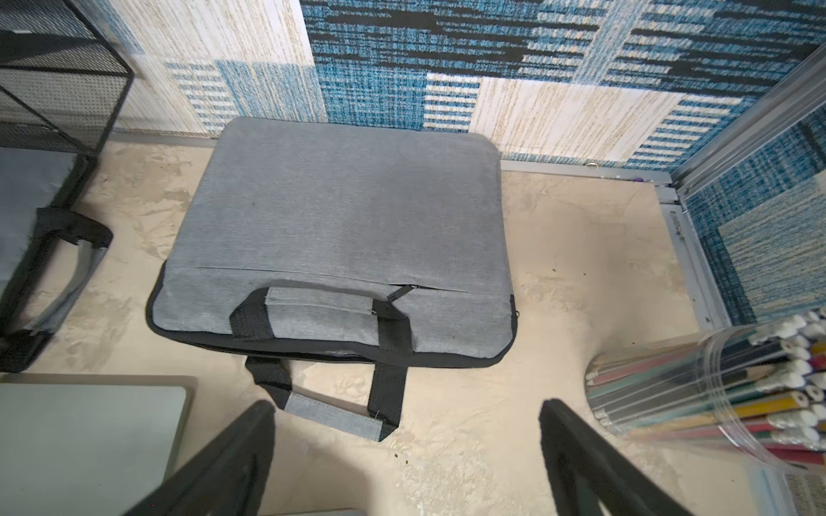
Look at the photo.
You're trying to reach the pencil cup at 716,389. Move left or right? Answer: Right.
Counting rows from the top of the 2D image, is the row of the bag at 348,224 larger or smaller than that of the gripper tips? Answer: Smaller.
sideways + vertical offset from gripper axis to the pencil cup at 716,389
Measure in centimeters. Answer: 19.8 cm to the right / 6.7 cm down.
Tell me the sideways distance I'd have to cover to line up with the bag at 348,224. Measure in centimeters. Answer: 7.8 cm to the left.
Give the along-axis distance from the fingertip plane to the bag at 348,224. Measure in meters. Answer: Around 0.279 m.
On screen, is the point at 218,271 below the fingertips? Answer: No.
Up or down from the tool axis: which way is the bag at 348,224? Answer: Down.
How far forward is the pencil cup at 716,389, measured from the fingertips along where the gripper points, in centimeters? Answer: Around 7.0 cm.
